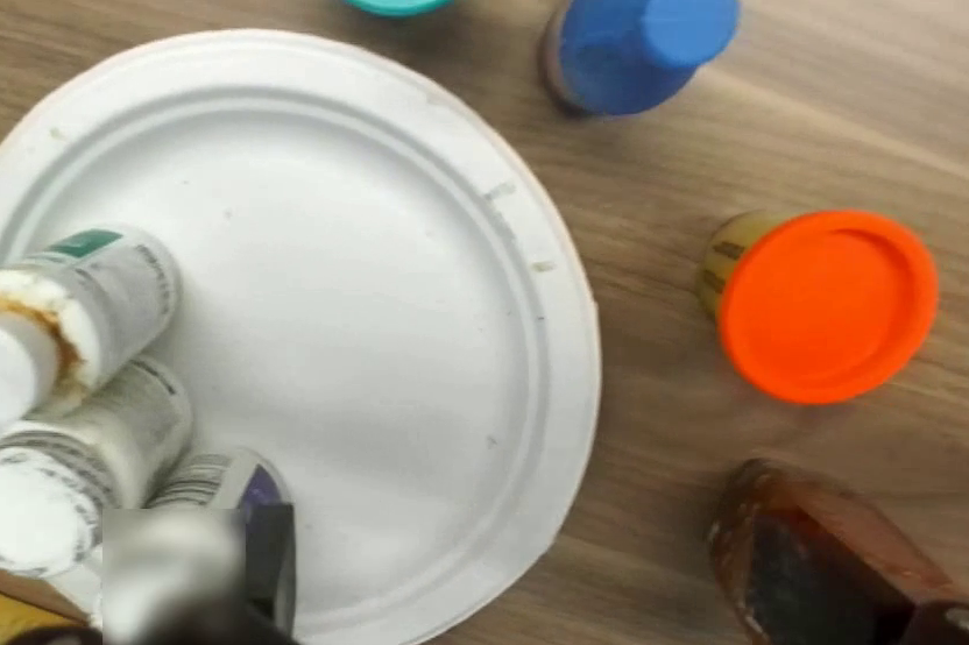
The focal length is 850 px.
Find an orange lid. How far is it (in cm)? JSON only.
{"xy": [826, 306], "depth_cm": 21.2}
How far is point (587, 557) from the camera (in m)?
0.314
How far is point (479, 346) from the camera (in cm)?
28.6
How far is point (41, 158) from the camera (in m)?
0.259
